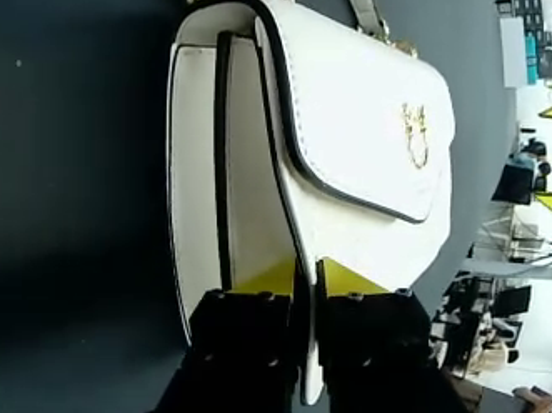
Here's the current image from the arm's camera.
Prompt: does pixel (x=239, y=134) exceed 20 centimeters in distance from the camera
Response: No

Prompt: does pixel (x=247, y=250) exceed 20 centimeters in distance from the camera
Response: No

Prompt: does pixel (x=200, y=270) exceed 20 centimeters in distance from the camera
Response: No

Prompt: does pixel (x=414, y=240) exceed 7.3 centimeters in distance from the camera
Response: Yes

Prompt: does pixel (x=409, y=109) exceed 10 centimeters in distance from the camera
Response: Yes

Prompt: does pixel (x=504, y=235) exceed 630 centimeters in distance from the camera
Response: No

